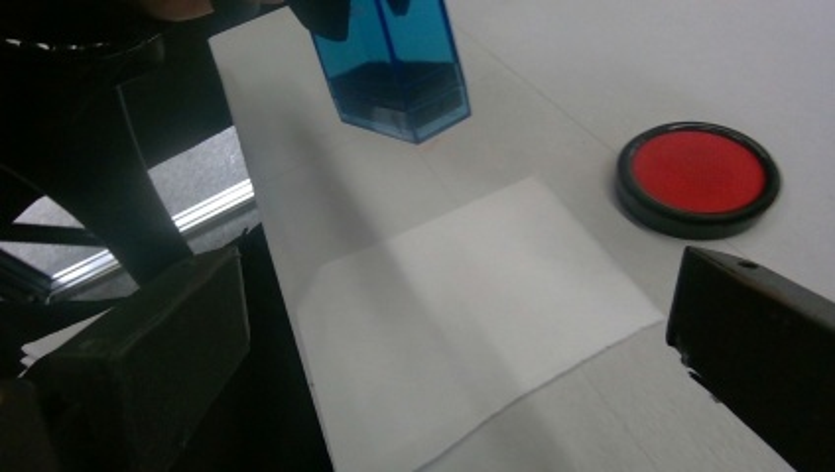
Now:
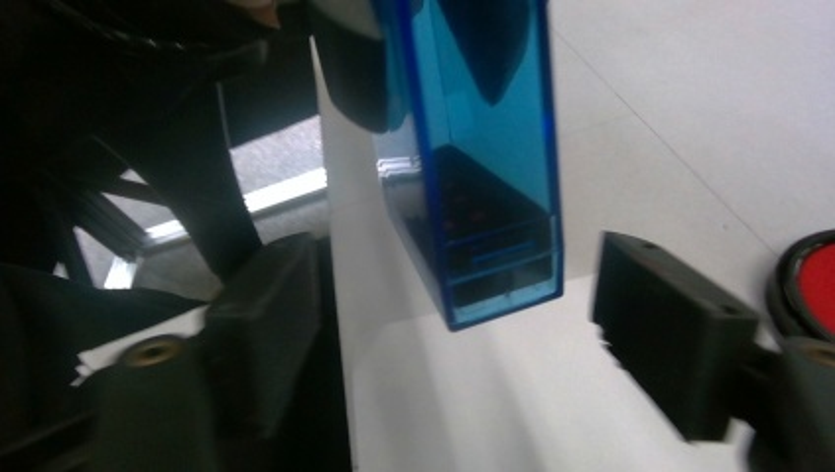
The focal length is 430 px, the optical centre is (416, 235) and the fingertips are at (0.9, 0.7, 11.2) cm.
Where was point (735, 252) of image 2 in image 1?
[591, 159]
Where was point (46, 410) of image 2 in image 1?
out of view
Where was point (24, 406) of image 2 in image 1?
out of view
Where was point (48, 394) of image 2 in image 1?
out of view
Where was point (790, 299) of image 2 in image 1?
[628, 181]
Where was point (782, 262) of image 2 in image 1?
[621, 157]
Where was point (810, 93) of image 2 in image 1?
[635, 36]
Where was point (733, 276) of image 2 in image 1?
[591, 176]
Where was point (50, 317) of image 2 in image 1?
out of view
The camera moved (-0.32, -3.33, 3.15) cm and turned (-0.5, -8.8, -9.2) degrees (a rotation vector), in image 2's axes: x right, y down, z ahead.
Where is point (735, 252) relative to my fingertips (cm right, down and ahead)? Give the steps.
Same point in image 1: (591, 159)
Lens distortion: small
Without the rotation = (591, 159) rotated by (0.5, 8.8, 9.2) degrees = (685, 186)
Disparity in y = 186 - 252 = -66 px
Pixels from centre = 186 - 235 = -49 px
Depth = (focal length * move down - pixels from centre * move ahead) / disparity = (430 * (-3.33) - (-49) * 3.15) / (-66) = (-1431.9 - (-154.35)) / (-66) = -1277.55 / (-66) = 19.4 cm
Right of the camera ≈ 14.6 cm
Down from the camera ≈ 0.8 cm
From the fingertips = (right, down, depth) - fingertips = (14.6, 0.8, 19.4) - (0.9, 0.7, 11.2) = (13.7, 0.1, 8.2) cm
If I closed now, would that point be between the fingertips? no
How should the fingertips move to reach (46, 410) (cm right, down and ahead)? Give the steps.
Same point in image 1: out of view, so can't triangulate
Depth ≈ 18.7 cm
Right of the camera ≈ -16.3 cm
Down from the camera ≈ 7.7 cm
From the fingertips = (right, down, depth) - fingertips = (-16.3, 7.7, 18.7) - (0.9, 0.7, 11.2) = (-17.2, 7.0, 7.5) cm
If I closed now, would that point be between the fingertips? no
